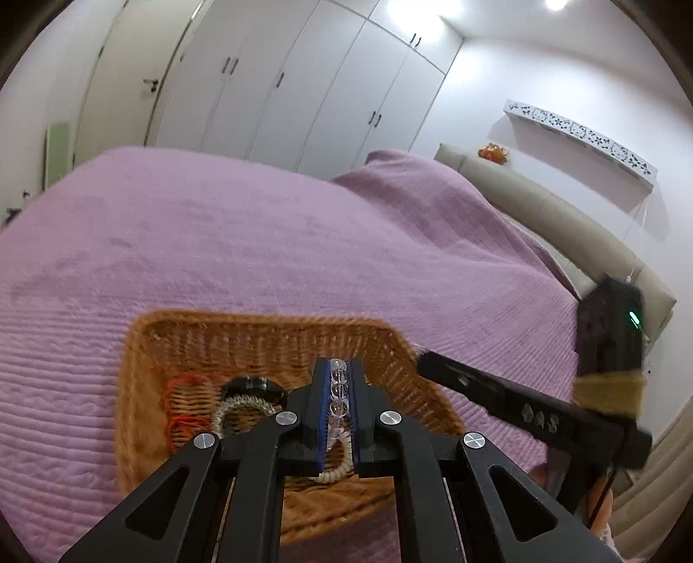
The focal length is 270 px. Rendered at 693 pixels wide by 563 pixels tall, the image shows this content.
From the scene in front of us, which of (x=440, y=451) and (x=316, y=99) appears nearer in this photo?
(x=440, y=451)

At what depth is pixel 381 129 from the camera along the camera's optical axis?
197.4 centimetres

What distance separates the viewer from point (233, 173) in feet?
2.914

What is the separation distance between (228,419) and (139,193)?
0.604 m

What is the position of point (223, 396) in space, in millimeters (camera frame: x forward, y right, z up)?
(181, -90, -77)

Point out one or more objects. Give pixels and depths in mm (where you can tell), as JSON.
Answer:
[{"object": "wicker basket", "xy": [277, 334], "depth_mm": 254}, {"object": "clear bead bracelet", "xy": [338, 381]}, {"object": "beige headboard", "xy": [563, 225], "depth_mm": 994}, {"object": "purple bedspread", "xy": [260, 243], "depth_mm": 509}]

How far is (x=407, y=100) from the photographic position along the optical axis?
72.54 inches

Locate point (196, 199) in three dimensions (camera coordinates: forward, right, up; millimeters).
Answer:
(559, -356, 238)

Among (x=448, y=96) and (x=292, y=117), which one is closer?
(x=292, y=117)

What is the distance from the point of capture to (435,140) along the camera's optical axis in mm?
1964

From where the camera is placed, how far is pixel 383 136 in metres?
2.022

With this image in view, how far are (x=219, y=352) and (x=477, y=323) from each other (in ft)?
1.854

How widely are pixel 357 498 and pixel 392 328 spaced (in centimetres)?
21.1

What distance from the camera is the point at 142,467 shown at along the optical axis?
99 mm

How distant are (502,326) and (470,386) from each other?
53.3 centimetres

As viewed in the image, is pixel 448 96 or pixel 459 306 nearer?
pixel 459 306

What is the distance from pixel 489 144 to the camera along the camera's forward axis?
1469mm

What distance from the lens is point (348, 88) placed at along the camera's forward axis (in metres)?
1.621
